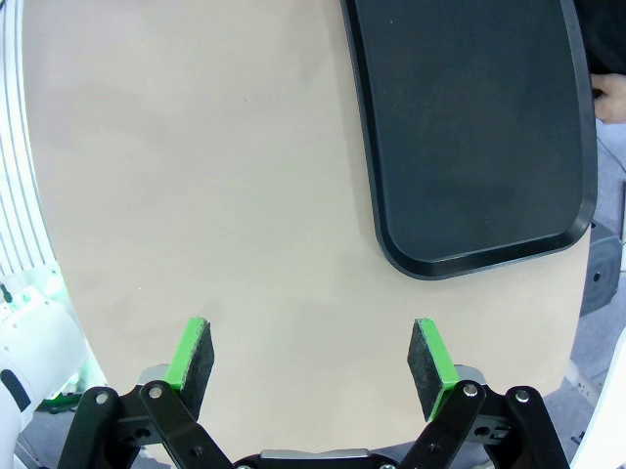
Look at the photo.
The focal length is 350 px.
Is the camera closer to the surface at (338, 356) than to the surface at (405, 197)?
no

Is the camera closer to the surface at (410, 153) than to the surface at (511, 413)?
no

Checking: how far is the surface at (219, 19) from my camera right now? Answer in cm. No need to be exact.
~25 cm

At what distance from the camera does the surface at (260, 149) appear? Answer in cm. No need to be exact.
~29 cm

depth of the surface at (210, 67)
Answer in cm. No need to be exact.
~27 cm

